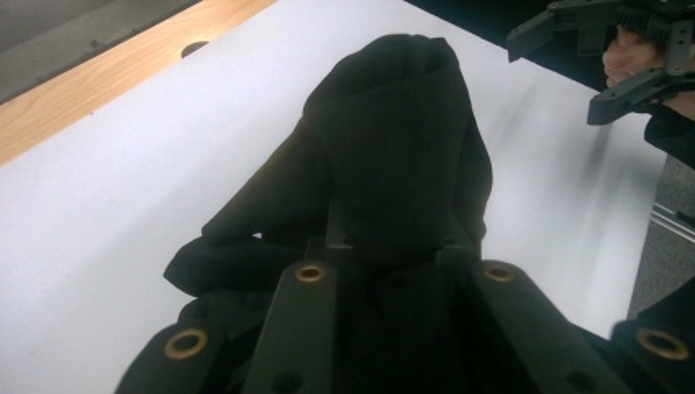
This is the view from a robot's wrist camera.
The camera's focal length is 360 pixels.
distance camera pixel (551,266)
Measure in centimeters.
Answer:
30.8 centimeters.
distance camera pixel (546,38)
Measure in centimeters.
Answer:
28.8 centimeters.
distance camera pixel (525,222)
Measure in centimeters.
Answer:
33.0 centimeters.
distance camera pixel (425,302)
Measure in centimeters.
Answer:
7.3 centimeters.
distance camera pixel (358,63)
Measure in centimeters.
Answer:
10.5 centimeters.
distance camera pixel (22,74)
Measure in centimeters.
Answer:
116.1 centimeters.
